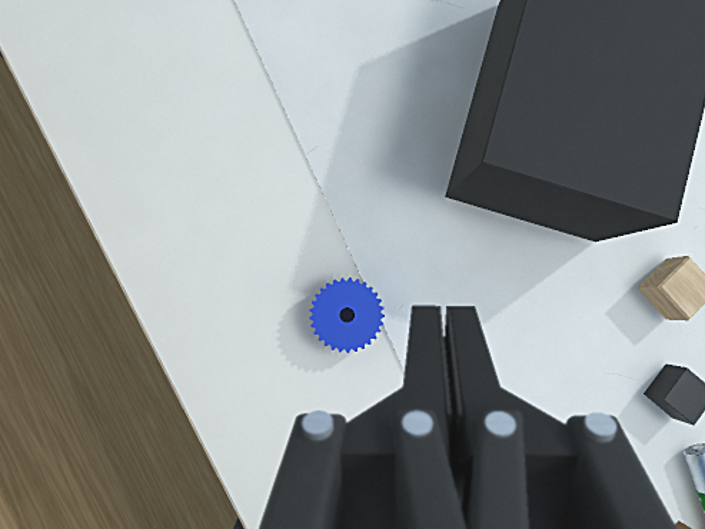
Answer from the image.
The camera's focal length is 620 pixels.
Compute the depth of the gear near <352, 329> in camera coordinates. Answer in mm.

approx. 369 mm

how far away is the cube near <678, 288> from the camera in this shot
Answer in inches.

approx. 14 in

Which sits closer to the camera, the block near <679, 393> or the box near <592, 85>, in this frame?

the box

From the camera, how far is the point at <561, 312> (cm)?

approx. 39 cm

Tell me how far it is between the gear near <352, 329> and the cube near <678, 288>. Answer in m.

approx. 0.20 m

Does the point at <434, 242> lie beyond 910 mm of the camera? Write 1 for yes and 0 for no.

0

